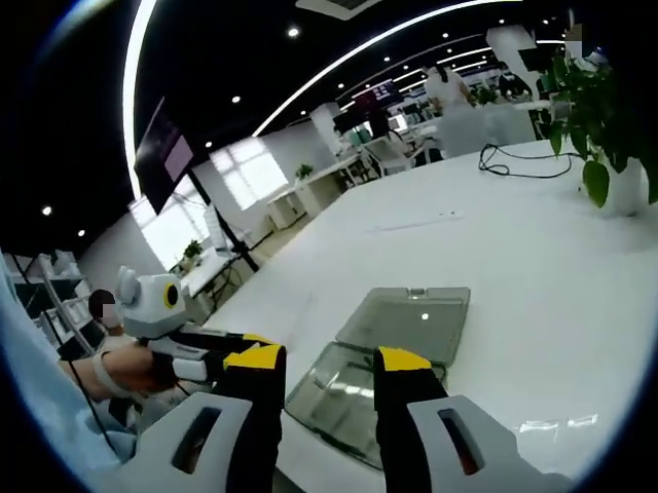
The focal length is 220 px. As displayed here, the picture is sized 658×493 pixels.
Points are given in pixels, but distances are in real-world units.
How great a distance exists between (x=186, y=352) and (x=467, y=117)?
1239mm

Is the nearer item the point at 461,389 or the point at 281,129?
the point at 461,389

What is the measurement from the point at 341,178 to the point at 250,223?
2.325m

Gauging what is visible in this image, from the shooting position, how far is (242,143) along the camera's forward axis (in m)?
4.744

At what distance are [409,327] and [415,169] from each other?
0.928 metres

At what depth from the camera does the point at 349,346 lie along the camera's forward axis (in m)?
0.262

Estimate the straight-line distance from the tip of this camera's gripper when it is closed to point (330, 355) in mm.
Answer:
160

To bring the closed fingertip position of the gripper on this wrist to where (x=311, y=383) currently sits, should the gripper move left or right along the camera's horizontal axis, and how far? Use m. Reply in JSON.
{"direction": "left", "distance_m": 0.028}

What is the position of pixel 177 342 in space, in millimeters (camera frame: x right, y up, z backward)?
(-162, -97, -175)

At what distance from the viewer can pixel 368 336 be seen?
0.897ft

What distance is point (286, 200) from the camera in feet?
15.965

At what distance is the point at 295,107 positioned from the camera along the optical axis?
4.669 metres

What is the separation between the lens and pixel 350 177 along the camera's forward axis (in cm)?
394.1

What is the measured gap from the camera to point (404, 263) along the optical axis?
0.415 meters

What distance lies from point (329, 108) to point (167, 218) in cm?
471.8

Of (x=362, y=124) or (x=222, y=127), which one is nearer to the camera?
(x=362, y=124)

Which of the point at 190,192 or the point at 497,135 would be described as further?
the point at 190,192

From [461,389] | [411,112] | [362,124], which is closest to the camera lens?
[461,389]

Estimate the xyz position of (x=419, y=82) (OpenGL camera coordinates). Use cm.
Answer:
(245.7, 460.2, -422.2)

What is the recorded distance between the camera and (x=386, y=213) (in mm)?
685

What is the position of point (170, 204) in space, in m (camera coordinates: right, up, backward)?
(-3.446, 1.005, -3.710)

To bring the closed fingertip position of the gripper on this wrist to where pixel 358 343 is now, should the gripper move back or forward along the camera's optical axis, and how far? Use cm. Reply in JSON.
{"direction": "forward", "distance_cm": 14.4}

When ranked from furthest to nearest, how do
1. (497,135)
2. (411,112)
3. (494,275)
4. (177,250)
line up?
(411,112), (177,250), (497,135), (494,275)

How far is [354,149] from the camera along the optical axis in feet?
12.741

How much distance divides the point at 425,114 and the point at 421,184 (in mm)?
5758

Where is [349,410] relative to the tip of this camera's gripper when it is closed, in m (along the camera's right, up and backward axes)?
(0.020, -0.132, -0.088)

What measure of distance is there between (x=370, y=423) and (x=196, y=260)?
10.739ft
